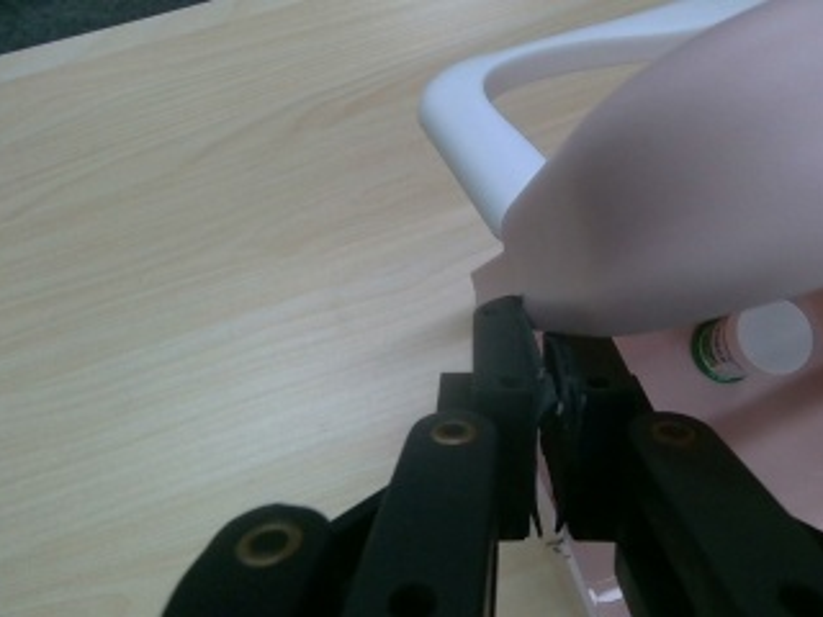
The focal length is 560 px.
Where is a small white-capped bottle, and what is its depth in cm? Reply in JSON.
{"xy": [757, 340], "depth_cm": 27.9}
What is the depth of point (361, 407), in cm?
31.8
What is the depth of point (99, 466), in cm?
30.5
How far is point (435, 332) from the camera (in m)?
0.330
